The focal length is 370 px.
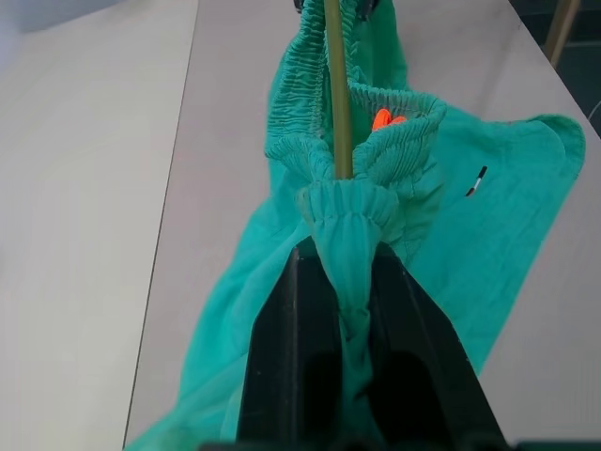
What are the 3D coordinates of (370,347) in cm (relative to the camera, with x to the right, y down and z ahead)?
(1.2, 2.1, 6.4)

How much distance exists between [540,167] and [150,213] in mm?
334

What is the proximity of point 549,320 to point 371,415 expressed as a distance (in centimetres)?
20.3

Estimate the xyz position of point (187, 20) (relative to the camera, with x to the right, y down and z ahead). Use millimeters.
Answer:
(-168, -312, 548)

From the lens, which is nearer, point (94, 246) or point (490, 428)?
point (490, 428)

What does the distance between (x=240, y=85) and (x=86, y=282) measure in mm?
266

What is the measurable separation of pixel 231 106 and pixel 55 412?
1.073ft

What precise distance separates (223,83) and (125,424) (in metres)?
0.361

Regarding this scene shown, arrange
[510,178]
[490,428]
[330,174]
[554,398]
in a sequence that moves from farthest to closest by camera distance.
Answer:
[510,178] > [554,398] > [330,174] > [490,428]

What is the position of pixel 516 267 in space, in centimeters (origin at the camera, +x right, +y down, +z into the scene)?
(13.7, 2.5, 23.1)

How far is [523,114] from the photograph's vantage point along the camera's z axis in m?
0.296

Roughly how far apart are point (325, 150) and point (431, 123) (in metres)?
0.032

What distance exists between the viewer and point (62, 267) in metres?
0.360

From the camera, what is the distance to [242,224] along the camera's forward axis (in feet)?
1.049

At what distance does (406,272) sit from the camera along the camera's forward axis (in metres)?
0.070

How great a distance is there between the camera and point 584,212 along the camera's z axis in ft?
0.789

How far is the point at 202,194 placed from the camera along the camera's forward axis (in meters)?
0.353

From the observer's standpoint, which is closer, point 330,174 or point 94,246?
point 330,174

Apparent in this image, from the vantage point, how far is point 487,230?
250mm

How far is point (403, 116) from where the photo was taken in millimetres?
115

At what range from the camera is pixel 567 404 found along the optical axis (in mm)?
191

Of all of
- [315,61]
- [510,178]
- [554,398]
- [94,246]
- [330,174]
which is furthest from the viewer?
[94,246]
